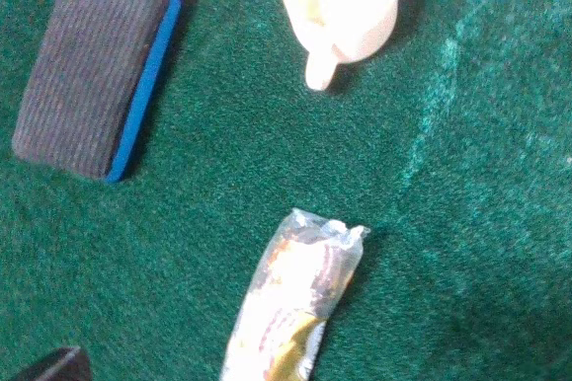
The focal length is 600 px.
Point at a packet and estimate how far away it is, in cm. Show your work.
Position in the image: (286, 349)
Opposite edges: (233, 328), (316, 357)
Size in pixels = √((316 - 233)² + (357 - 328)²) = 88 px
Real size ≈ 4.3 cm
Depth = focal length · real size / size in pixels = 600 · 4.3 / 88 = 29.3 cm
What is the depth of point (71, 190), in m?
0.323
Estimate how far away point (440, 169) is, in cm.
30.4
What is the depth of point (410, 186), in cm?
30.5
